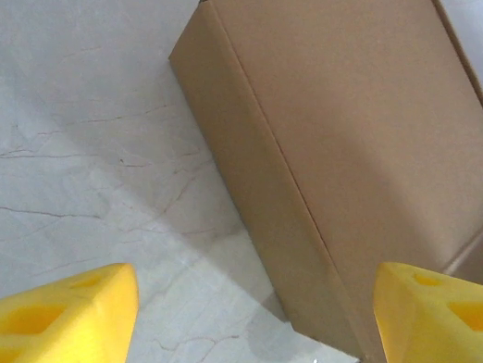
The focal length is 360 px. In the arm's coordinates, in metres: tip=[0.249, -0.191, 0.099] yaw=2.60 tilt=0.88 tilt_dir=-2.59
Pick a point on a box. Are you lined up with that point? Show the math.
Box: pixel (334, 95)
Spot straight below the gripper: (166, 272)
Error right in the image ≈ 0.052 m
Error up in the image ≈ 0.073 m
Image right, in the arm's axes = (cos(yaw), sin(yaw)) = (cos(2.60), sin(2.60)) = (-0.857, 0.516)
Image up, in the arm's axes = (-sin(yaw), cos(yaw)) = (-0.516, -0.857)
Move = error right × image right + error up × image up = 0.052 × (-0.857, 0.516) + 0.073 × (-0.516, -0.857) = (-0.082, -0.036) m
New position = tip + move = (0.249, -0.191) + (-0.082, -0.036) = (0.167, -0.227) m
Distance to move = √((-0.082)² + (-0.036)²) = 0.090 m
Lined up (within 0.02 m)? 0.090 ≥ 0.02, so no
